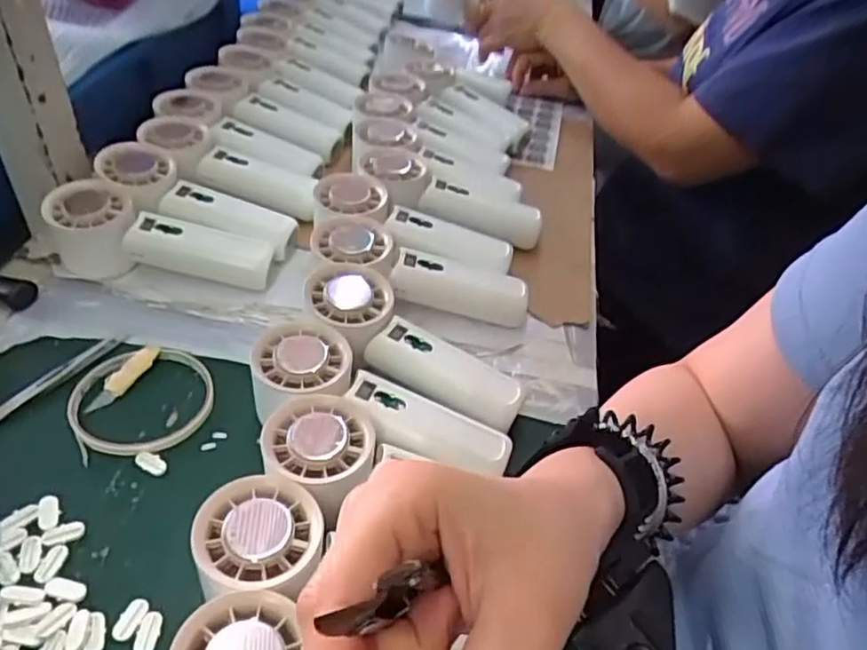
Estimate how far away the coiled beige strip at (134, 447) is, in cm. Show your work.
Edge pixels: (66, 415), (214, 387)
Physical size: about 9.4 cm
Size in the image = sqrt((214 - 66)^2 + (415 - 387)^2) = 151 px
Focal length: about 670 px
Depth = focal length * physical size / size in the image = 670 * 9.4 / 151 = 41.7 cm
